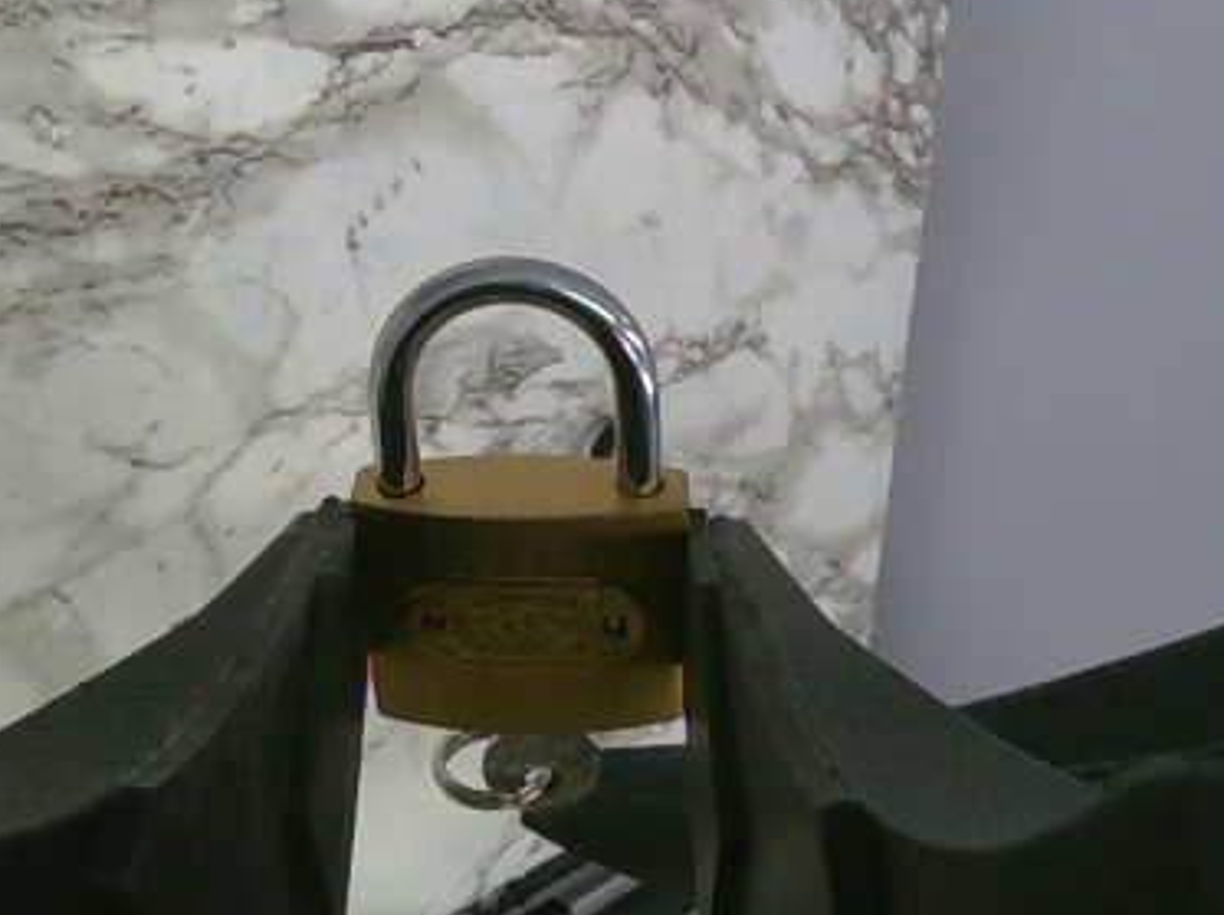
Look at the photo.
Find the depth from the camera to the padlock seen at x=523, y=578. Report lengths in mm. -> 135mm
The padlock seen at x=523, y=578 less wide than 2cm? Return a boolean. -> false
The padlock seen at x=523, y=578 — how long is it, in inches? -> 2.0in
